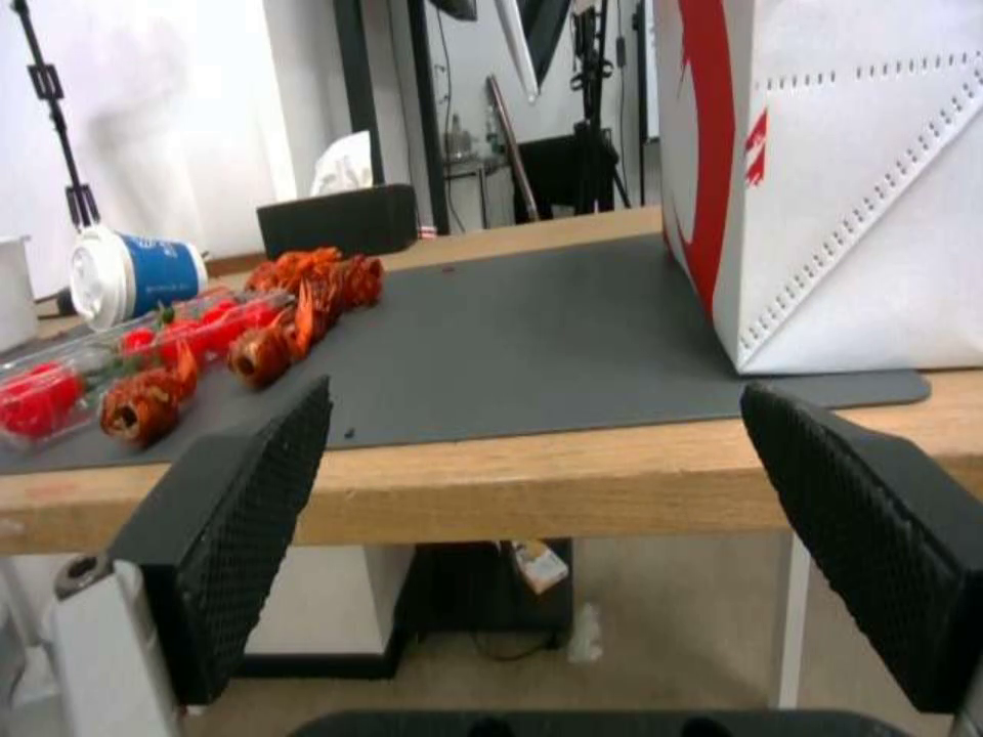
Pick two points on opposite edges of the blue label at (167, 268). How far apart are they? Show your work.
Real size ≈ 7.3 cm
Endpoints: (134, 274), (193, 264)
Size in pixels = √((193 − 134)² + (274 − 264)²) = 60 px
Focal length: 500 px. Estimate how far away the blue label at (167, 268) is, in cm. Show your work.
Distance = focal length × real size ÷ size in pixels = 500 × 7.3 ÷ 60 = 60.8 cm
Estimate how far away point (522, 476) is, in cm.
20.7
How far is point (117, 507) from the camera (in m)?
0.242
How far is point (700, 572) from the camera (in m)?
1.306
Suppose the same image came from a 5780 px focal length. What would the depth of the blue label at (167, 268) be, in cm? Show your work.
Distance = focal length × real size ÷ size in pixels = 5780 × 7.3 ÷ 60 = 703.2 cm
